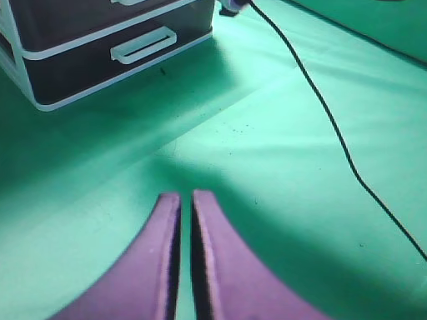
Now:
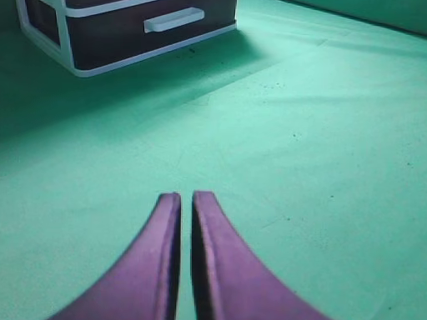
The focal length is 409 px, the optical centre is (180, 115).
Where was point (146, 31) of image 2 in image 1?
[113, 58]
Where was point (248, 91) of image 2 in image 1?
[217, 136]
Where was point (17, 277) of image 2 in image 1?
out of view
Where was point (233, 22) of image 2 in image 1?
[210, 30]
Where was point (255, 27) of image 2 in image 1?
[232, 35]
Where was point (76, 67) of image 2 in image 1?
[37, 101]
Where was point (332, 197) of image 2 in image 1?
hidden
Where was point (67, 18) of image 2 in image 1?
[25, 59]
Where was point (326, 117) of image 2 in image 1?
[290, 176]
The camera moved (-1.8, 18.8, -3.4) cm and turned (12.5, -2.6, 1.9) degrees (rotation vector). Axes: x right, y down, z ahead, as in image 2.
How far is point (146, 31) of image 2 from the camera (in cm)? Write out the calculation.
Match in image 1: (113, 58)
Lens distortion: small
Corrected for the turn = (113, 58) rotated by (-12.5, 2.6, -1.9) degrees = (132, 150)
Parallax in y = 150 - 31 = 119 px
Pixels from centre = 150 - 115 = 35 px
Depth = (focal length * move down - pixels from centre * move ahead) / parallax = (409 * 18.8 - 35 * (-3.4)) / 119 = (7689.2 - (-119)) / 119 = 7808.2 / 119 = 65.6 cm
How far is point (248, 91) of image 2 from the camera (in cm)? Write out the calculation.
Match in image 1: (217, 136)
Lens distortion: small
Corrected for the turn = (217, 136) rotated by (-12.5, 2.6, -1.9) degrees = (240, 227)
Parallax in y = 227 - 91 = 136 px
Pixels from centre = 227 - 115 = 112 px
Depth = (focal length * move down - pixels from centre * move ahead) / parallax = (409 * 18.8 - 112 * (-3.4)) / 136 = (7689.2 - (-380.8)) / 136 = 8070 / 136 = 59.3 cm
